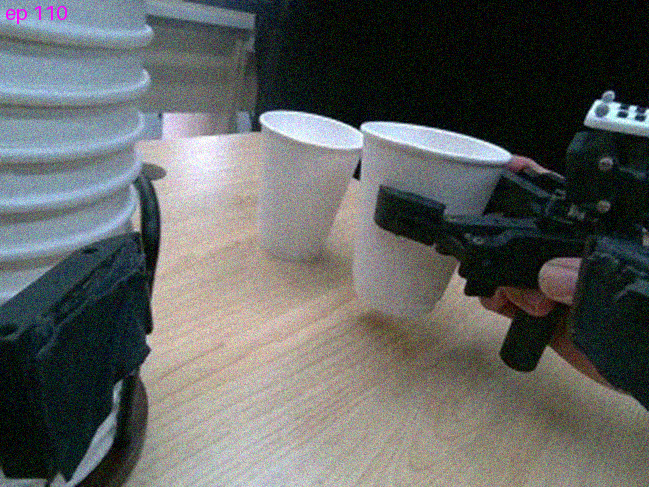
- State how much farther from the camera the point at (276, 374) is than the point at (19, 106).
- 170mm
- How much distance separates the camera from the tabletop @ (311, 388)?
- 264mm
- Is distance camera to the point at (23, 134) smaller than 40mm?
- No
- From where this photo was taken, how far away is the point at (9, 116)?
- 97mm
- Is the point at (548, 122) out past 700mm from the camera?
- Yes
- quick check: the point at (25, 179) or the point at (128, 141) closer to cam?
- The point at (25, 179)
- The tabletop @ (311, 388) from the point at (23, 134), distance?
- 209mm
